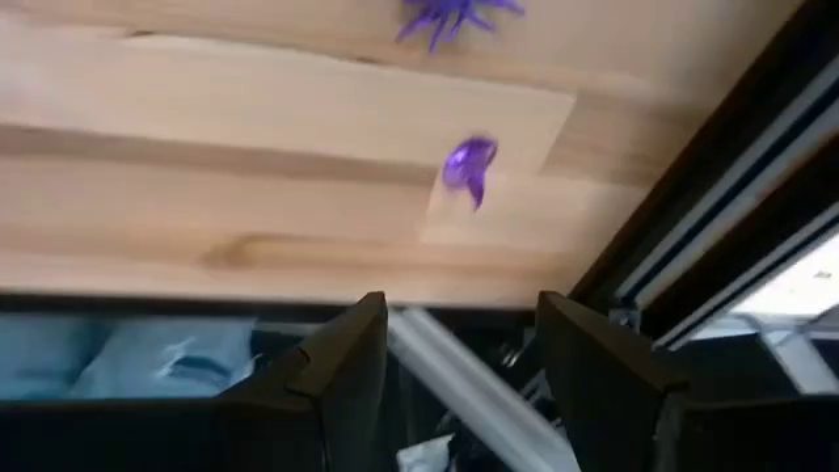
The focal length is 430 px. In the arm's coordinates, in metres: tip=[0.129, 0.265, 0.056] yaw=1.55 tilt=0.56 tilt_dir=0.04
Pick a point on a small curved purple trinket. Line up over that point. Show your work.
Small curved purple trinket: pixel (469, 157)
Where the gripper would land: (452, 153)
Offset right in the image ≈ 0.006 m
Offset up in the image ≈ -0.001 m
Image right, in the arm's axes = (cos(yaw), sin(yaw)) = (cos(1.55), sin(1.55)) = (0.021, 1.000)
Image up, in the arm's axes = (-sin(yaw), cos(yaw)) = (-1.000, 0.021)
Move = offset right × image right + offset up × image up = 0.006 × (0.021, 1.000) + (-0.001) × (-1.000, 0.021) = (0.001, 0.006) m
New position = tip + move = (0.129, 0.265) + (0.001, 0.006) = (0.130, 0.271) m
Length of the move = √(0.001² + 0.006²) = 0.006 m
Lined up already (within 0.02 m)? 0.006 < 0.02, so yes
